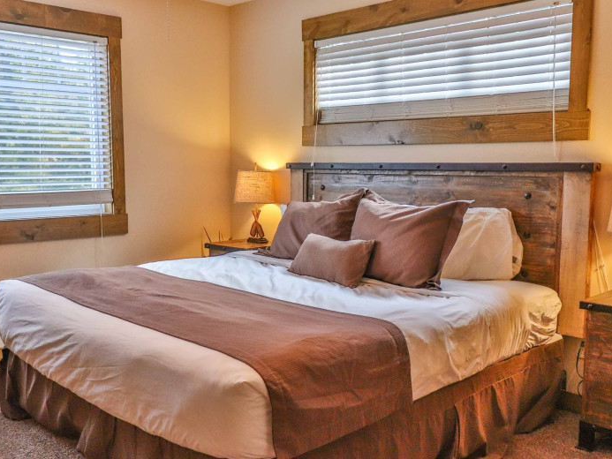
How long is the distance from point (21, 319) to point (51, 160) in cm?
167

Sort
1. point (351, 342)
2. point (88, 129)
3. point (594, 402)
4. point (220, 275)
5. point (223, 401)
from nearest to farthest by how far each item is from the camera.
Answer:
point (223, 401) → point (351, 342) → point (594, 402) → point (220, 275) → point (88, 129)

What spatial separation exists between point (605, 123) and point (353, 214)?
1346 mm

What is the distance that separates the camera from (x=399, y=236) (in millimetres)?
3067

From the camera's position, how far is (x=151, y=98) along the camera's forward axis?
4530 mm

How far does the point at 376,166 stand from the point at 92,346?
7.19ft

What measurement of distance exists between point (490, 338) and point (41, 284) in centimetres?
207

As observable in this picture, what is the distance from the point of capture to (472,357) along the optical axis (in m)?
2.57

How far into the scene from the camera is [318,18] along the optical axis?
430 centimetres

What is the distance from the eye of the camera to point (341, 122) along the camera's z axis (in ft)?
13.9

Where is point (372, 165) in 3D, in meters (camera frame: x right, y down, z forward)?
(0.41, -0.40, 3.93)

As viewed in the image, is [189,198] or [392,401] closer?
[392,401]

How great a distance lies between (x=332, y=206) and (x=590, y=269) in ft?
4.51

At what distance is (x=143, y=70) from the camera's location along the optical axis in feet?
14.6

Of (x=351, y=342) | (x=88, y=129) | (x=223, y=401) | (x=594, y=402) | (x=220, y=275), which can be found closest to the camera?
(x=223, y=401)

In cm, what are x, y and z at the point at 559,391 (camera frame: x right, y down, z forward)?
(128, 82, 317)

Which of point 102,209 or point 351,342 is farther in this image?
point 102,209

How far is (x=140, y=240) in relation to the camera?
456cm

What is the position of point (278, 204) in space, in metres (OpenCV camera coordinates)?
(-0.20, -0.19, 4.72)

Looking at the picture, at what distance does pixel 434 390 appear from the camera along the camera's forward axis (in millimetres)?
2407

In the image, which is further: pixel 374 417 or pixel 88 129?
pixel 88 129

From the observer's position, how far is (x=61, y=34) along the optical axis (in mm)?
4048

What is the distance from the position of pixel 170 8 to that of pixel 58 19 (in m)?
0.86
